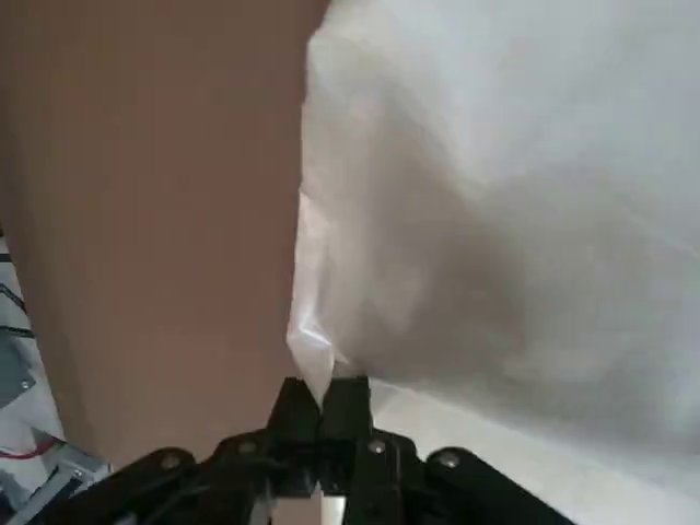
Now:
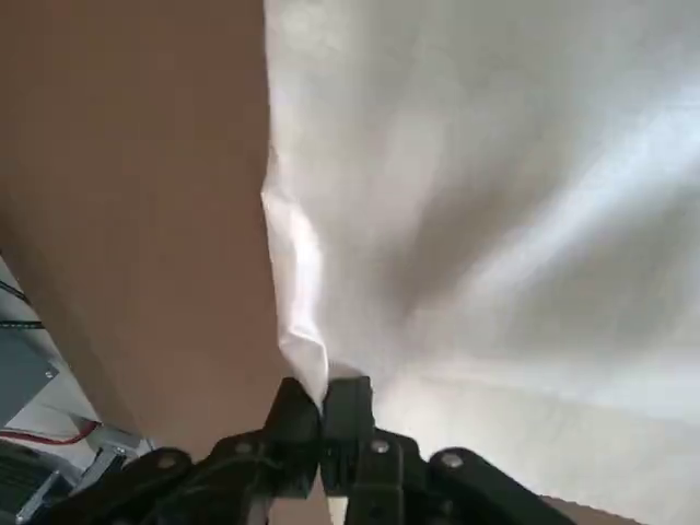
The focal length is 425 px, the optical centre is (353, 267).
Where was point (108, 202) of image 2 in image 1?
[131, 233]
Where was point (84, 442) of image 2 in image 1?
[39, 459]
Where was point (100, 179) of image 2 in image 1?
[129, 212]
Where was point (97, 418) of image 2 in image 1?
[61, 434]
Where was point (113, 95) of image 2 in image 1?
[160, 145]
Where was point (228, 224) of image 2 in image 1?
[239, 270]
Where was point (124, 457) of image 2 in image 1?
[80, 482]
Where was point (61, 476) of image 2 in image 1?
[5, 495]
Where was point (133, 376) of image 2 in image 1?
[112, 398]
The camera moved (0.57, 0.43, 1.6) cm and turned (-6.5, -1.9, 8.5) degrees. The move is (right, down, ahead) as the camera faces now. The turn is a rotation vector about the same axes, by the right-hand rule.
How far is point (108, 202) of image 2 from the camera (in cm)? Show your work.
In image 1: (131, 233)
Lens distortion: small
Without the rotation = (131, 233) rotated by (6.5, 1.9, -8.5) degrees = (140, 217)
Disparity in x = 140 - 108 = 32 px
Pixels from centre = 140 - 353 = -213 px
Depth = (focal length * move right - pixels from centre * move ahead) / disparity = (425 * 0.57 - (-213) * 1.6) / 32 = (242.25 - (-340.8)) / 32 = 583.05 / 32 = 18.2 cm
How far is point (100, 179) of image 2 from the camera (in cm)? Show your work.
In image 1: (129, 212)
Lens distortion: small
Without the rotation = (129, 212) rotated by (6.5, 1.9, -8.5) degrees = (134, 197)
Disparity in x = 134 - 100 = 34 px
Pixels from centre = 134 - 353 = -219 px
Depth = (focal length * move right - pixels from centre * move ahead) / disparity = (425 * 0.57 - (-219) * 1.6) / 34 = (242.25 - (-350.4)) / 34 = 592.65 / 34 = 17.4 cm
